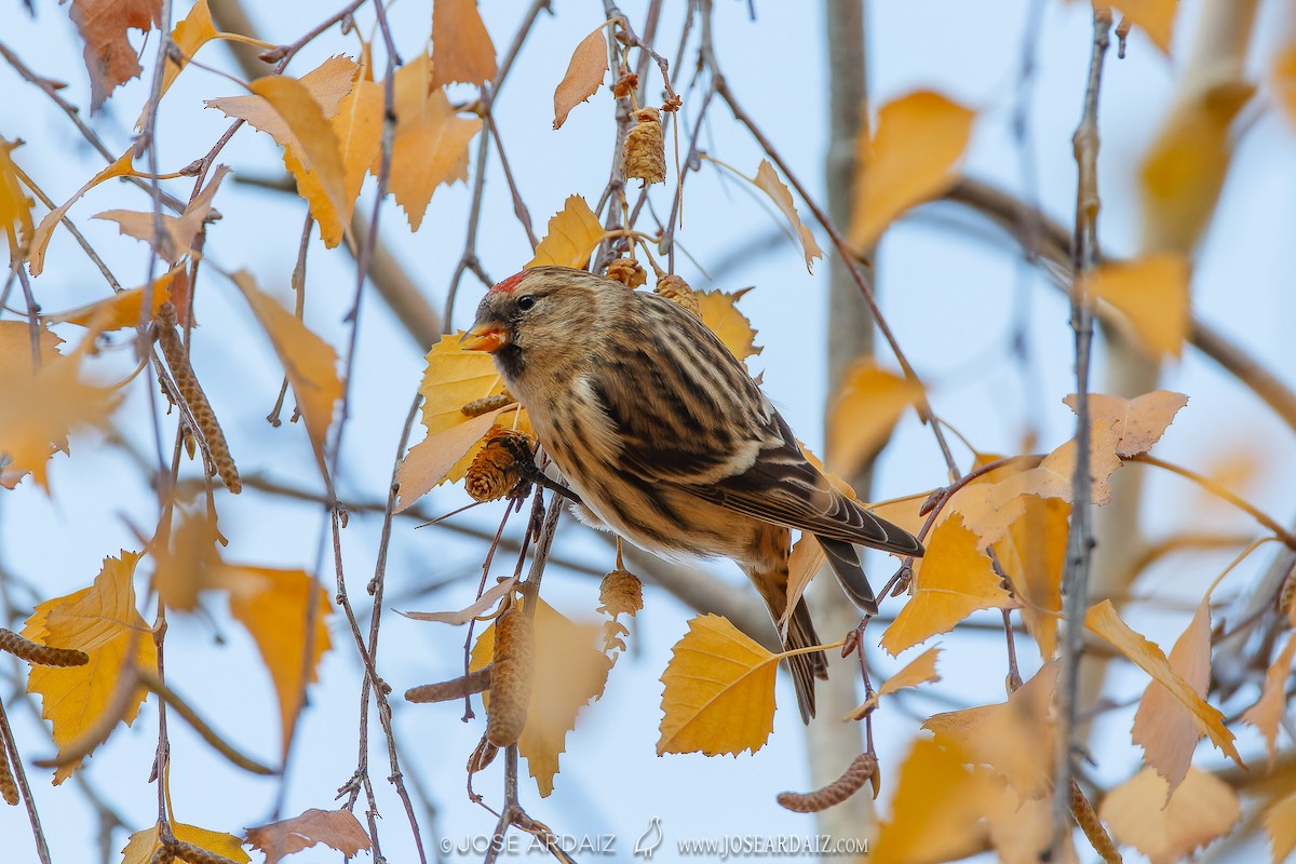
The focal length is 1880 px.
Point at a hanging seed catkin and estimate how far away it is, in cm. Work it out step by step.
Location: (196, 400)
Endpoints: (160, 309), (238, 493)
Apparent span = √((238 - 160)² + (493 - 309)²) = 200 px
Real span ≈ 3.3 cm
Distance from the camera = focal length × real span / apparent span = 1880 × 3.3 / 200 = 31.0 cm
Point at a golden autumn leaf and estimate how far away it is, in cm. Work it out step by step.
Location: (103, 644)
Endpoints: (56, 784), (123, 551)
Apparent span = √((123 - 56)² + (784 - 551)²) = 242 px
Real span ≈ 4.4 cm
Distance from the camera = focal length × real span / apparent span = 1880 × 4.4 / 242 = 34.2 cm
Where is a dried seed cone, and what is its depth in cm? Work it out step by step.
Location: (511, 677)
Endpoints: (503, 746), (518, 606)
Apparent span = √((518 - 503)² + (746 - 606)²) = 141 px
Real span ≈ 2.5 cm
Distance from the camera = focal length × real span / apparent span = 1880 × 2.5 / 141 = 33.3 cm
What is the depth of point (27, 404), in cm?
26.4
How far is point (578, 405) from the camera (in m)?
0.452
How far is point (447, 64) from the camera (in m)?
0.328
